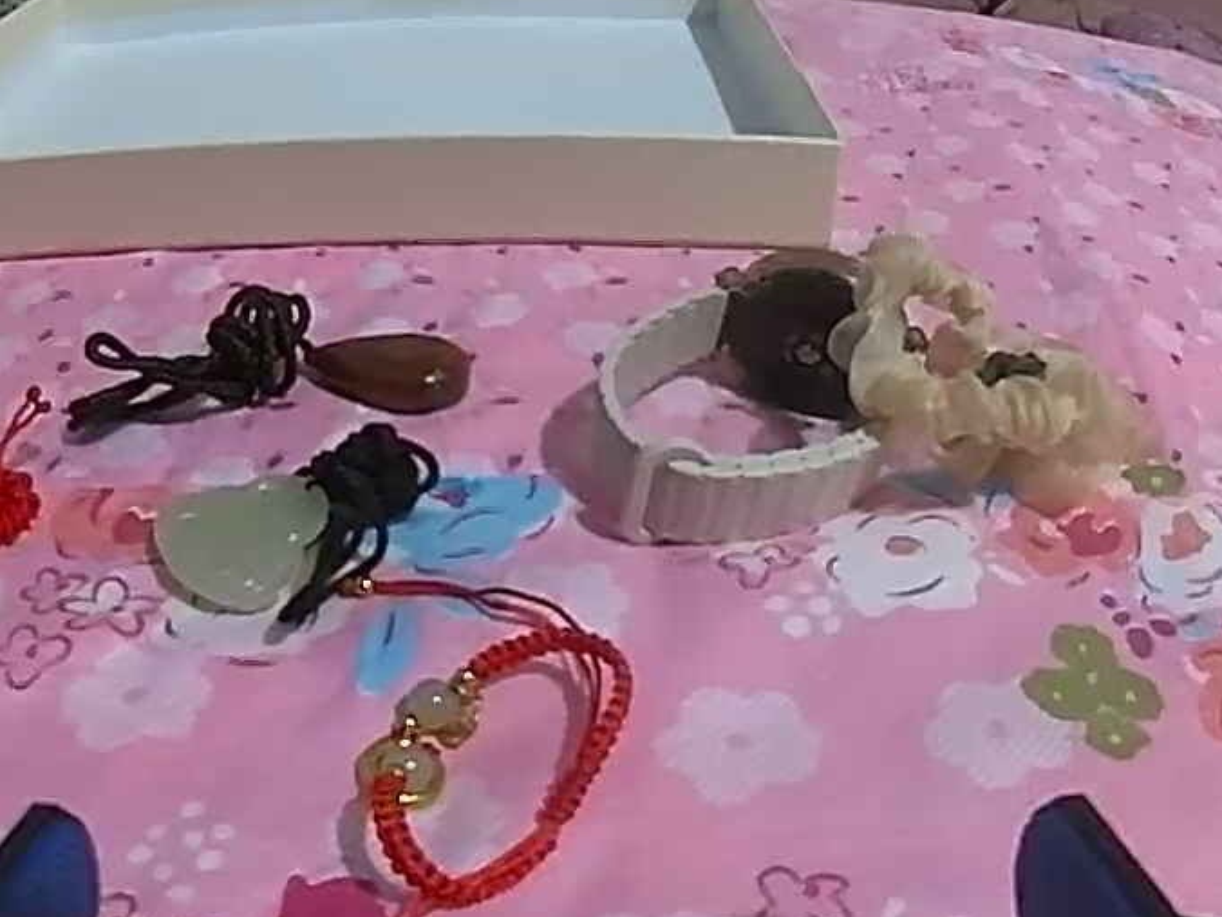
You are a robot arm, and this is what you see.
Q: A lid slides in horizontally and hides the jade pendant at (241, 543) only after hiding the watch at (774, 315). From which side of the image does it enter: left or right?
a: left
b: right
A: b: right
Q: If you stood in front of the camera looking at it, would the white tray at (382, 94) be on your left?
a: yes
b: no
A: b: no
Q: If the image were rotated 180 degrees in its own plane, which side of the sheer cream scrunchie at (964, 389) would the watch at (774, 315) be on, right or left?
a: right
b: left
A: a: right
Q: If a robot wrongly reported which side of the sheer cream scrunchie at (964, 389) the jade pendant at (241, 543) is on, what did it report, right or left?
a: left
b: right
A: b: right
